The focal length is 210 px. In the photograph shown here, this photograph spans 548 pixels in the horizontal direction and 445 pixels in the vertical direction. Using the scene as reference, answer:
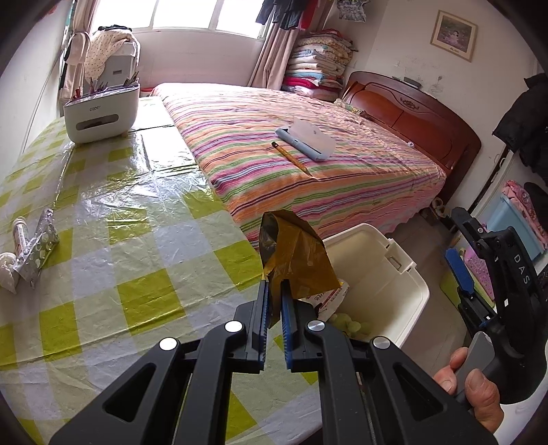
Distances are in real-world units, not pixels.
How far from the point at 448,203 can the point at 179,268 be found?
2298 millimetres

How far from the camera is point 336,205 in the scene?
487 millimetres

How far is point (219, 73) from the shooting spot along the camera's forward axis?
206.3 cm

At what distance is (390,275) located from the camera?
320mm

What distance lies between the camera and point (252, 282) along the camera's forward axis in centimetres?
21.0

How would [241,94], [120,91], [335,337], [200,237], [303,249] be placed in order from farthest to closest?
[241,94], [120,91], [200,237], [303,249], [335,337]

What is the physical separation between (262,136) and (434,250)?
1508 millimetres

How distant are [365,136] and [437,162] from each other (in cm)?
110.2

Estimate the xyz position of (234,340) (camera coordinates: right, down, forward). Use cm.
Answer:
(-1.5, 4.1, 7.1)

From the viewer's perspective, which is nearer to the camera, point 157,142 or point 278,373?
point 278,373

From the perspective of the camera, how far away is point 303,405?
13.0 cm

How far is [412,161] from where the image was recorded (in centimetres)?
101.9

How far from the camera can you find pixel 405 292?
0.30 meters

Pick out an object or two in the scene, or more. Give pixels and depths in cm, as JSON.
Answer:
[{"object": "brown wrapper", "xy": [295, 260], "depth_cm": 11.4}, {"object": "white bin", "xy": [411, 284], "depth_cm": 28.7}, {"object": "table", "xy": [103, 219], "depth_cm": 20.9}, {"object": "striped bed", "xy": [308, 164], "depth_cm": 44.3}]

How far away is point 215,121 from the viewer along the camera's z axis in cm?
54.2

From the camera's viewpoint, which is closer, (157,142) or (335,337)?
(335,337)

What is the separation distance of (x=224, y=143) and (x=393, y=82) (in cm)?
233.9

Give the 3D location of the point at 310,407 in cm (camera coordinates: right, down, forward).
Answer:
(3.1, 14.7, 12.9)
